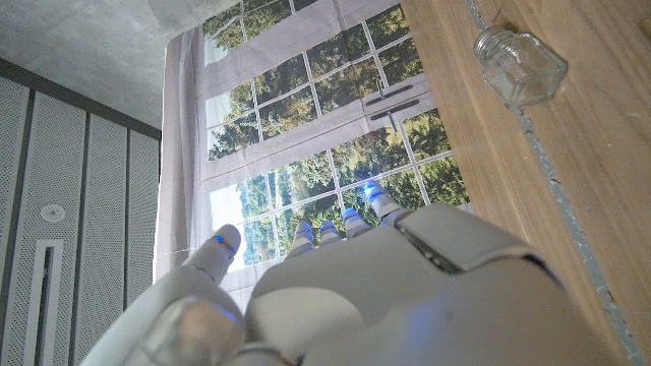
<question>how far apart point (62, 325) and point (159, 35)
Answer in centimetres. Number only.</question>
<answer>121.2</answer>
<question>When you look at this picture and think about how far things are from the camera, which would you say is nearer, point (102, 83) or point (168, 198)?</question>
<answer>point (168, 198)</answer>
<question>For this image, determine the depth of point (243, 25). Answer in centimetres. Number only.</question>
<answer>87.1</answer>
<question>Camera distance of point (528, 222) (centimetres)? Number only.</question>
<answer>32.8</answer>
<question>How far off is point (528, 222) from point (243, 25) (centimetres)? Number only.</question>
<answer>101.3</answer>
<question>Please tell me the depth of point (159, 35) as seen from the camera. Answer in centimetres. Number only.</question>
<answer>101.9</answer>
